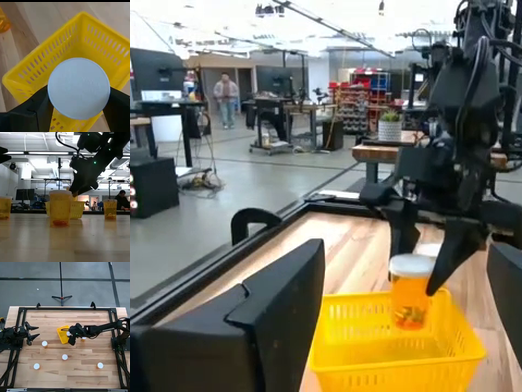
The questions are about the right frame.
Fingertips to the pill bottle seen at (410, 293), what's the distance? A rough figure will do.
Approx. 25 centimetres
